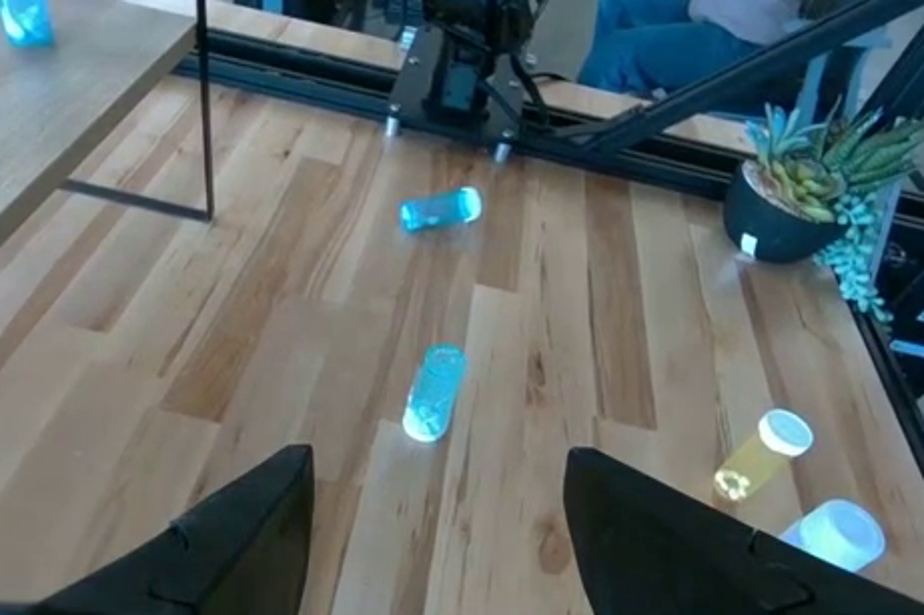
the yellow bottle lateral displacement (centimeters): right by 20
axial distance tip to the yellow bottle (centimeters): 22
